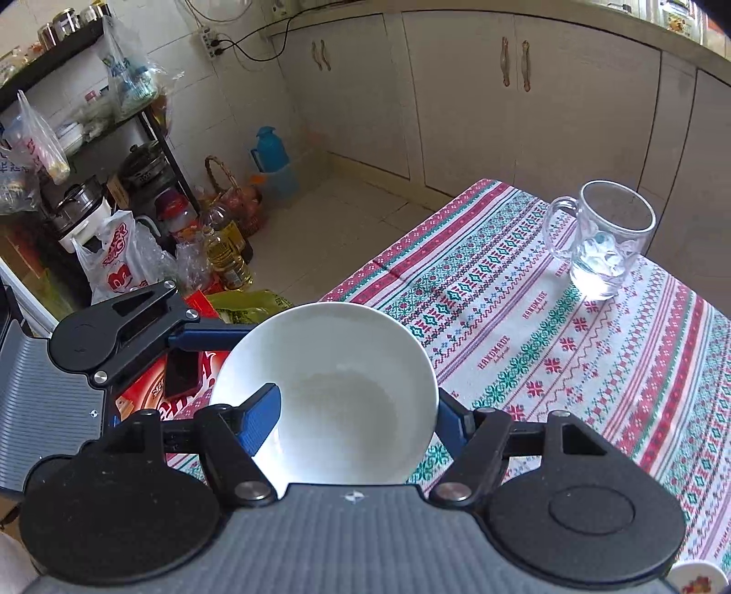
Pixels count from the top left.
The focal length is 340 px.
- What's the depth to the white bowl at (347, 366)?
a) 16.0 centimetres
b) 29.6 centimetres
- a
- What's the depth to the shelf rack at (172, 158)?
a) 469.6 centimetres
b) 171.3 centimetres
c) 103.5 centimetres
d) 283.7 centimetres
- c
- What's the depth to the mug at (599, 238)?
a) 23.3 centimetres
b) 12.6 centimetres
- a
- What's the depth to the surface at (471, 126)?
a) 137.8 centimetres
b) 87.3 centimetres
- b
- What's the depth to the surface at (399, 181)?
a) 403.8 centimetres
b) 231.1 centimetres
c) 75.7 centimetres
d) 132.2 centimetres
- d
